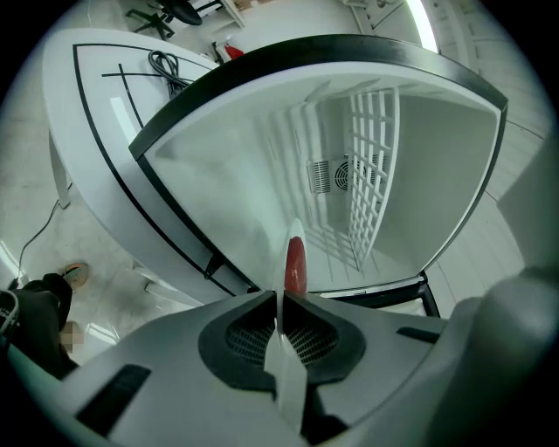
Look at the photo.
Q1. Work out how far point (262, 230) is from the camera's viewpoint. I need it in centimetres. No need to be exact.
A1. It's about 36 cm away.

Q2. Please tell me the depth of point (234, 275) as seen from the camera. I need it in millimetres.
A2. About 300 mm.

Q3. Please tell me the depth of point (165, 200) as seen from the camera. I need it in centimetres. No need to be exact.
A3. It's about 15 cm away.

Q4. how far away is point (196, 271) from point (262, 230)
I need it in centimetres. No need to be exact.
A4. Around 20 cm, point to point.

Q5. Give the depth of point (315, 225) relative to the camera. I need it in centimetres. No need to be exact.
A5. Roughly 42 cm from the viewpoint.

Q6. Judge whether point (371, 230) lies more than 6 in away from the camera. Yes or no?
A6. yes

